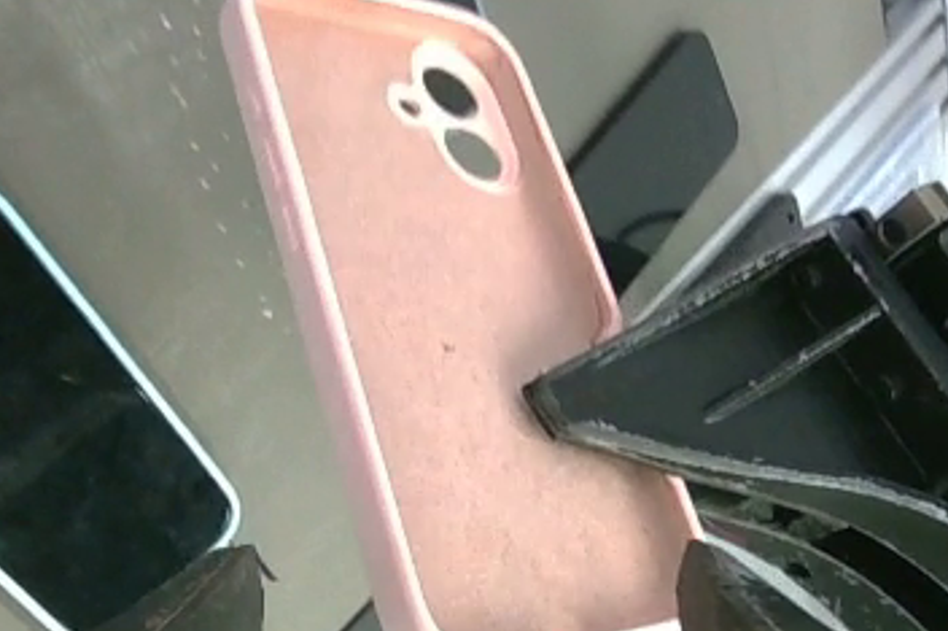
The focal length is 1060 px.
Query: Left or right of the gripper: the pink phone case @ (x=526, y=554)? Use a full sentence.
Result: The side of the gripper that the pink phone case @ (x=526, y=554) is on is the right.
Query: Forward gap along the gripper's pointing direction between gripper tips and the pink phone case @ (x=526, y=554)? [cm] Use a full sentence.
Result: The remaining forward travel before the fingers are even with the pink phone case @ (x=526, y=554) is 3.0 centimeters.
